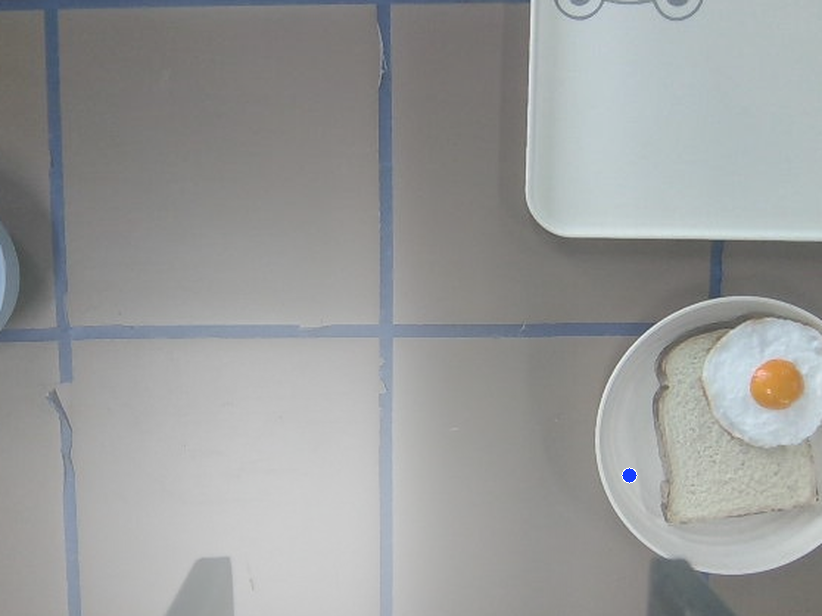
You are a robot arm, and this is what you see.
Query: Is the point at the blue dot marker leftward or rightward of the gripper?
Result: right
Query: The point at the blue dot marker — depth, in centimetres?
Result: 50
